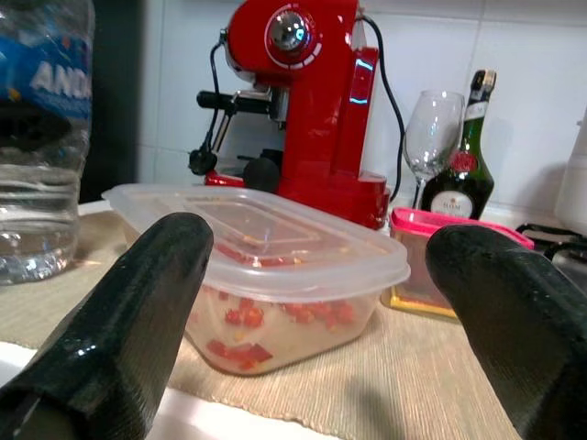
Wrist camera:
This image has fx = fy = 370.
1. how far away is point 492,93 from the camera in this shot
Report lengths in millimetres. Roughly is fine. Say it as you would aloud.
Five hundred eighty-one millimetres.
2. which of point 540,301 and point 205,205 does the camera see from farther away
Point 205,205.
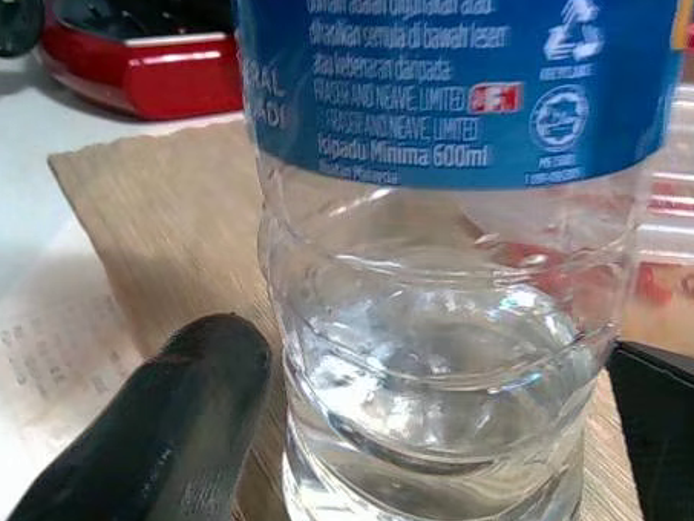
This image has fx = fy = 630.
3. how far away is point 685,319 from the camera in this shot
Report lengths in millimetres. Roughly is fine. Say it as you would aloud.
One hundred eighty-eight millimetres.
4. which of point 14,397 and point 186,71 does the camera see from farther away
Point 186,71.
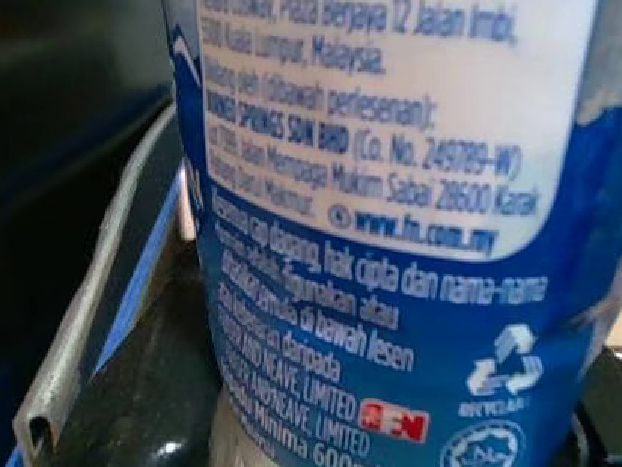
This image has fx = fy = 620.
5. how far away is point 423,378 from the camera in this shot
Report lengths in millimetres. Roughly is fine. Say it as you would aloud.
Fifty-seven millimetres.
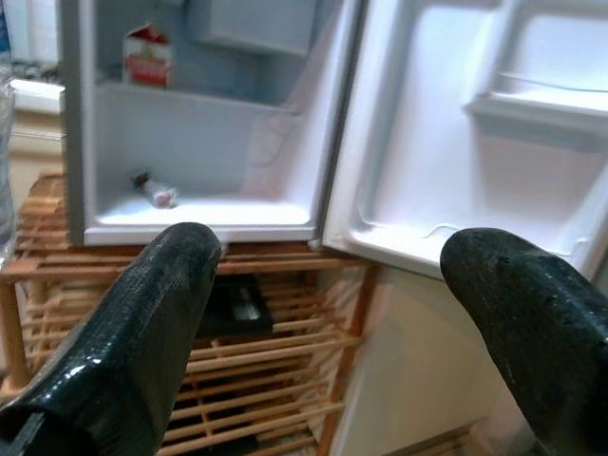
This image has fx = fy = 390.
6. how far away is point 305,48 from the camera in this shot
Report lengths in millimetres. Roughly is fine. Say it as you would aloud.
Six hundred fifty-two millimetres.
